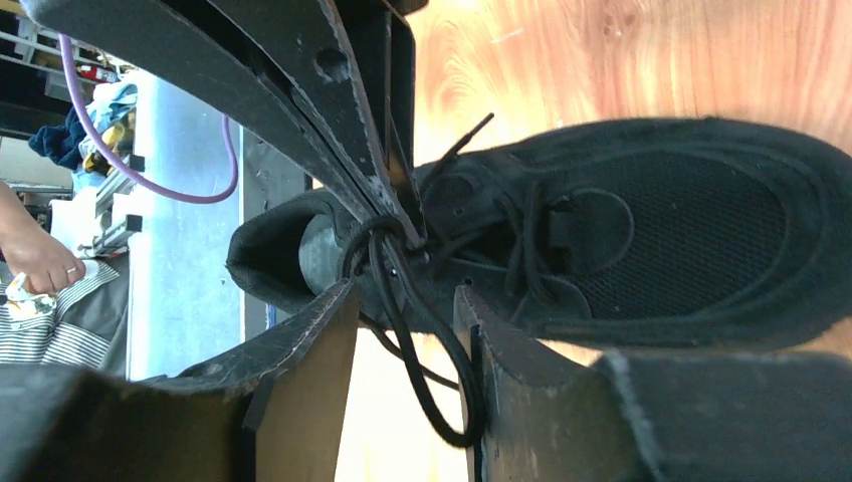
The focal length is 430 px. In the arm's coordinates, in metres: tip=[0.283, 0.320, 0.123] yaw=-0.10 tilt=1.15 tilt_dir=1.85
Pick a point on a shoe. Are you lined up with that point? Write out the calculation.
Shoe: at (637, 231)
Spot straight below the gripper: (439, 291)
Error right in the picture ~ 0.067 m
Error up in the picture ~ 0.018 m
Picture right, in the arm's axes = (cos(yaw), sin(yaw)) = (cos(-0.10), sin(-0.10)) = (0.995, -0.100)
Picture up, in the arm's axes = (-sin(yaw), cos(yaw)) = (0.100, 0.995)
Move = error right * picture right + error up * picture up = 0.067 * (0.995, -0.100) + 0.018 * (0.100, 0.995) = (0.068, 0.011) m
Goal = tip + move = (0.283, 0.320) + (0.068, 0.011) = (0.351, 0.331) m
Distance to move = sqrt(0.068**2 + 0.011**2) = 0.069 m
Lined up (within 0.02 m)? 0.069 >= 0.02, so no
